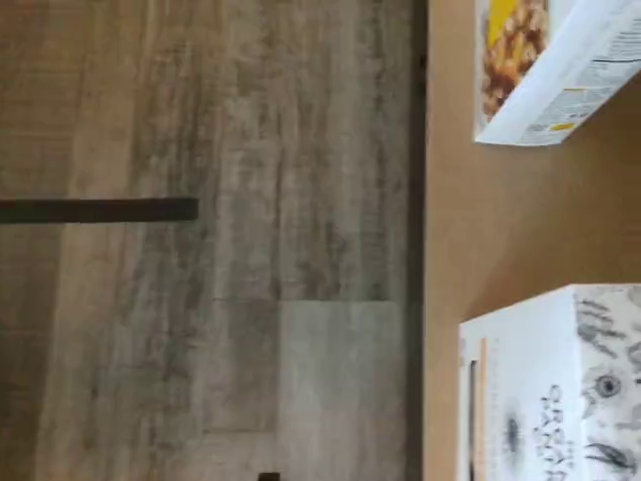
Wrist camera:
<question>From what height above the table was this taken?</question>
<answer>approximately 15.6 in</answer>
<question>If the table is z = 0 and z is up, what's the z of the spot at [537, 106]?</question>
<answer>approximately 2.6 in</answer>
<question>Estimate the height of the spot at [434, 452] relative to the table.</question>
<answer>approximately 0.0 in</answer>
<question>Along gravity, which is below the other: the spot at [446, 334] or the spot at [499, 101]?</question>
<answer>the spot at [446, 334]</answer>
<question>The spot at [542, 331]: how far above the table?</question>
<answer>approximately 6.0 in</answer>
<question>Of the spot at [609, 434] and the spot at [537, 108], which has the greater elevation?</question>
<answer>the spot at [609, 434]</answer>
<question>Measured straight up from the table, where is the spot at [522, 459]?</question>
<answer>approximately 5.0 in</answer>
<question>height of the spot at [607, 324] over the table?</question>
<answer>approximately 7.3 in</answer>
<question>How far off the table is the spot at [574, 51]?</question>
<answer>approximately 5.1 in</answer>
